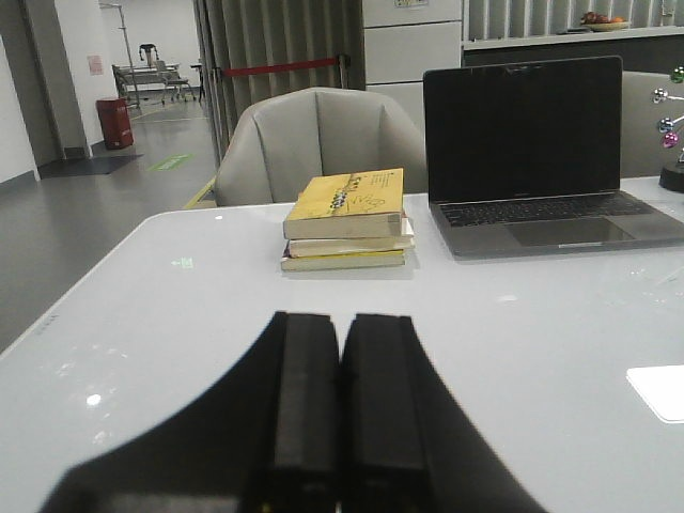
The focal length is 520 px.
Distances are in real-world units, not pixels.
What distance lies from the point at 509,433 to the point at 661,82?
3.090 ft

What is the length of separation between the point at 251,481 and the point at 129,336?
1.710 feet

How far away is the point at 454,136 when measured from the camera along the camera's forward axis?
81.0cm

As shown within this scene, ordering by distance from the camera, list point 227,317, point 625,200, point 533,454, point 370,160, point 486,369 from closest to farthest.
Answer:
point 533,454 < point 486,369 < point 227,317 < point 625,200 < point 370,160

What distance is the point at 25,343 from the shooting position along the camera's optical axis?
21.06 inches

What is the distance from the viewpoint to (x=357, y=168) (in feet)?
3.951

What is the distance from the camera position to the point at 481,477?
0.067 meters

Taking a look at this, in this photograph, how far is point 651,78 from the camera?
1.053 meters

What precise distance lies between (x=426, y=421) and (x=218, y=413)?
0.101ft

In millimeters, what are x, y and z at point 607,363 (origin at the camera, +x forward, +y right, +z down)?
(433, 217, 107)

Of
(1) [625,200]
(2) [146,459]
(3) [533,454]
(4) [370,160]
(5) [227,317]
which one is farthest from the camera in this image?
(4) [370,160]

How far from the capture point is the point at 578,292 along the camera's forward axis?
1.803 feet

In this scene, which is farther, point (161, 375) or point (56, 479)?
point (161, 375)

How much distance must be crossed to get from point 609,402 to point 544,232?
32.5cm

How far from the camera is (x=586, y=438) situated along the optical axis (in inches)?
14.11

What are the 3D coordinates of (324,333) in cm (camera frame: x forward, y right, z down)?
(10.8, -0.4, 2.1)

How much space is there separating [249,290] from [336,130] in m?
0.661

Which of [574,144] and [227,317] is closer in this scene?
[227,317]

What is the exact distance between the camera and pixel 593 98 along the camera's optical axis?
800mm

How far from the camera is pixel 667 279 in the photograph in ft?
1.837

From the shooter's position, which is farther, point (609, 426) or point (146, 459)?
point (609, 426)

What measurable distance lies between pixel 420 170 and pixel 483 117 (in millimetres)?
315

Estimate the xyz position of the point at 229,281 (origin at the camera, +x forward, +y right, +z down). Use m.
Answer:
(0.639, -0.139, 0.059)
